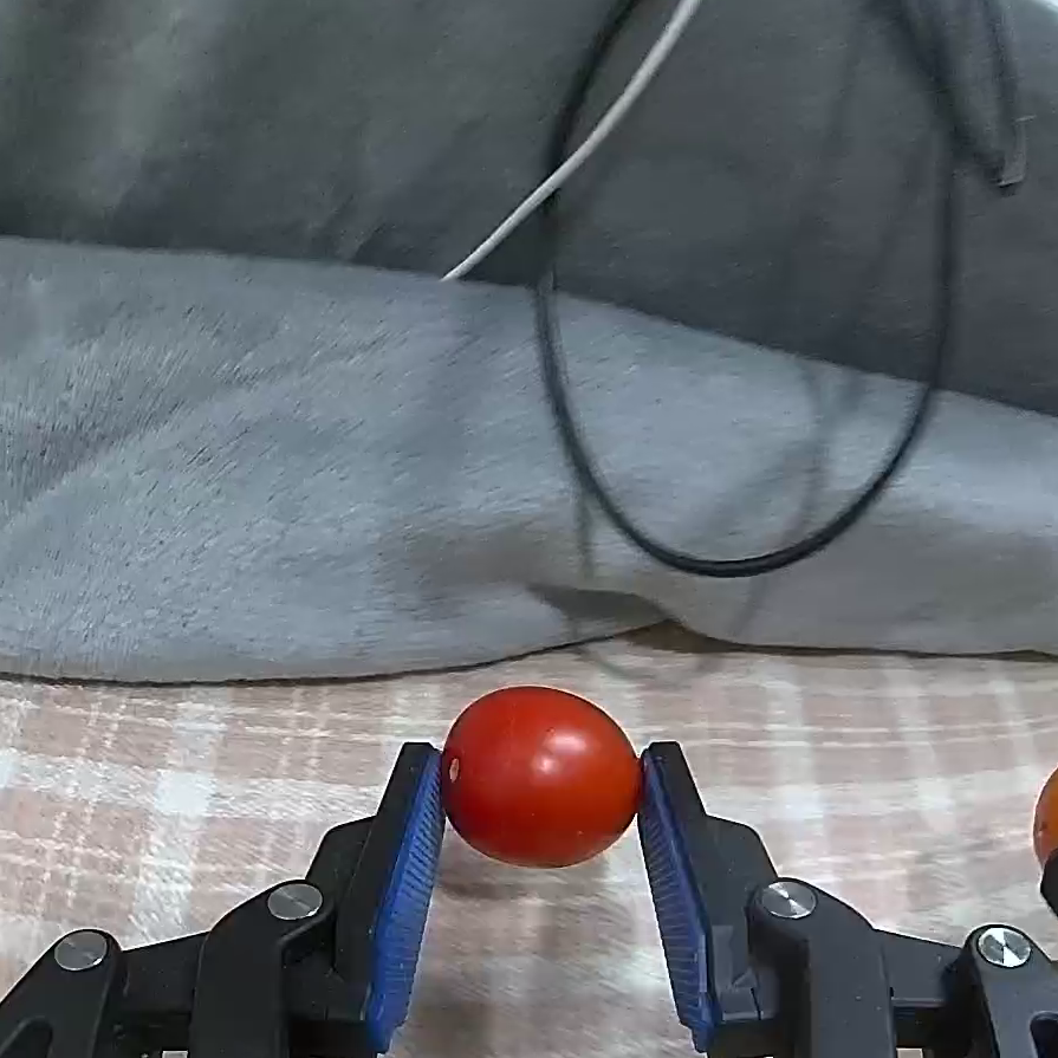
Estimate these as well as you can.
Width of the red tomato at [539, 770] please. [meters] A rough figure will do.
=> 0.03 m.
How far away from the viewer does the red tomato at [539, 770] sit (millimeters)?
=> 106 mm.
